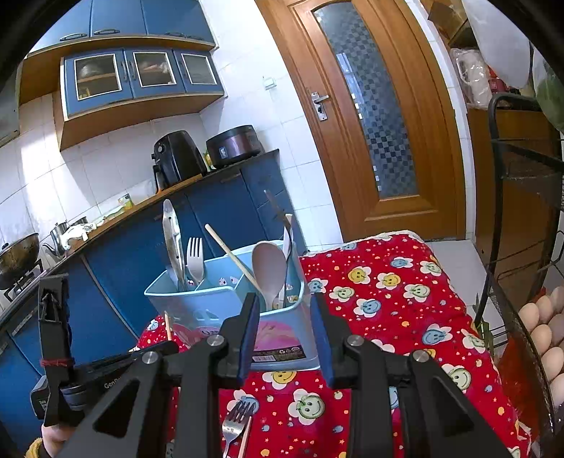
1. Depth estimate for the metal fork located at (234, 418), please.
164mm.
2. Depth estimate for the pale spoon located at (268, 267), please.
172mm.
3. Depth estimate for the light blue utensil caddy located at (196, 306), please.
199mm.
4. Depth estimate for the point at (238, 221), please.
1063mm.
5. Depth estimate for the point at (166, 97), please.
948mm.
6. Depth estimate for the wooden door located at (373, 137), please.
1107mm.
